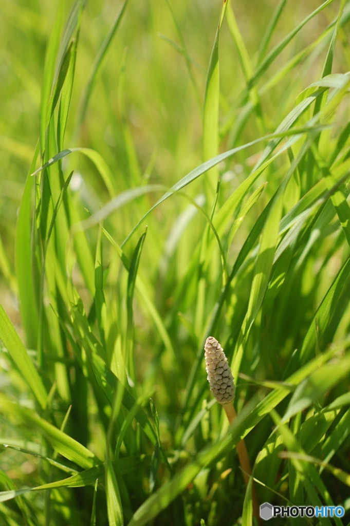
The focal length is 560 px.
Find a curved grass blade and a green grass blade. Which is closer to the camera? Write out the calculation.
Curved grass blade: at (28, 262), depth ≈ 25.1 cm
Green grass blade: at (129, 305), depth ≈ 22.2 cm
Depths: 22.2 < 25.1
Closer to the camera: green grass blade
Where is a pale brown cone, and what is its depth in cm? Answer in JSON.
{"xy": [218, 372], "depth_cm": 19.2}
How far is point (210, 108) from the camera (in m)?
0.239
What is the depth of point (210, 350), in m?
0.190
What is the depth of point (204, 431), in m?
0.257
